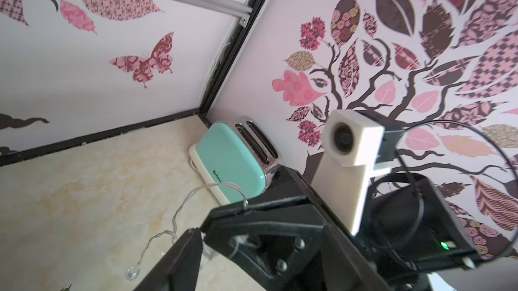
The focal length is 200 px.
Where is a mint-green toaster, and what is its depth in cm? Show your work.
Position in the image: (234, 154)
Edge pixels: (214, 182), (263, 130)
Span in the image = √((263 − 214)² + (182 − 130)²) = 71 px
Real span ≈ 22.0 cm
Depth = focal length × real span / span in the image = 200 × 22.0 / 71 = 62.0 cm
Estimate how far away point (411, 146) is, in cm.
53.1
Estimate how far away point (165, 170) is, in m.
0.620
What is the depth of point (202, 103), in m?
0.910
